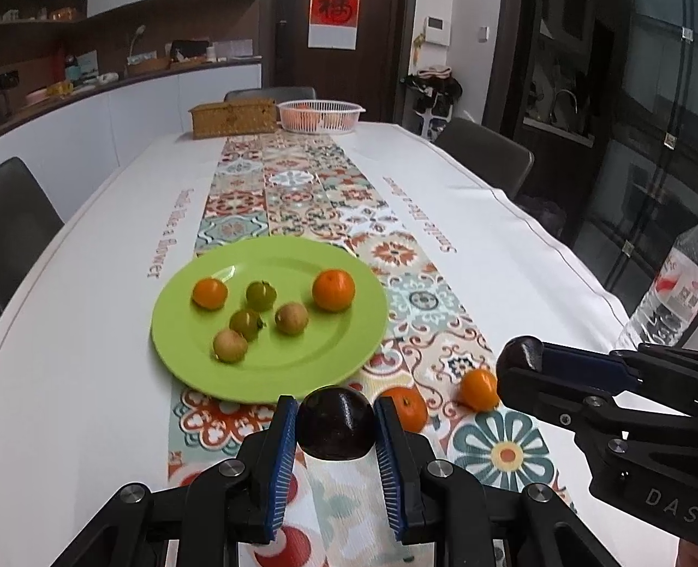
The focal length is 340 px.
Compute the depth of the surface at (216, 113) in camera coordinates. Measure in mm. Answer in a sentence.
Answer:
The surface at (216, 113) is at a depth of 839 mm.
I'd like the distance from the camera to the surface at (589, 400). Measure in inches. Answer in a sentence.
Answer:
In this image, the depth of the surface at (589, 400) is roughly 3.7 in.
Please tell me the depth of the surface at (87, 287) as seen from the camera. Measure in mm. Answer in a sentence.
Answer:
Looking through the camera, the surface at (87, 287) is about 325 mm away.
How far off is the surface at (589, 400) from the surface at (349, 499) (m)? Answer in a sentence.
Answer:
The distance separating the surface at (349, 499) and the surface at (589, 400) is roughly 0.159 m.
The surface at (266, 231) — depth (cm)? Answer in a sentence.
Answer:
From the viewpoint of this photo, the surface at (266, 231) is 43.7 cm away.
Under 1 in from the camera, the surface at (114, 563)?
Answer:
nope
